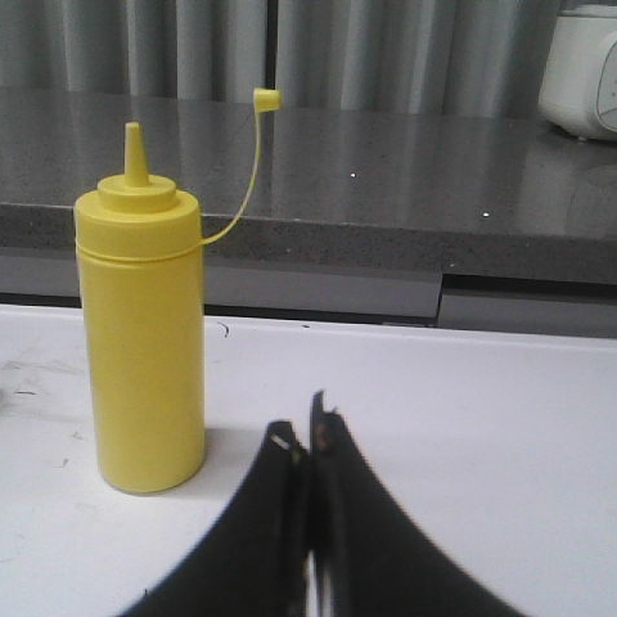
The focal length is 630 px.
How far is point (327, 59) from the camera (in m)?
1.050
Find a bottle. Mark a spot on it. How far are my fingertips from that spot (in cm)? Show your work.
Where the fingertips would meet: pixel (308, 465), depth ≈ 11.7 cm
Bottle: pixel (138, 224), depth ≈ 28.9 cm
Ahead = object depth - fingertip depth = 28.9 - 11.7 = 17.2 cm
Right of the fingertips ≈ -7.7 cm
Down from the fingertips ≈ -6.4 cm
Straight-line distance = √(ahead² + right² + down²) = √(17.2² + (-7.7)² + (-6.4)²) = 19.9 cm
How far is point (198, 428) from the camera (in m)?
0.369
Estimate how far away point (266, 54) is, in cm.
103.8
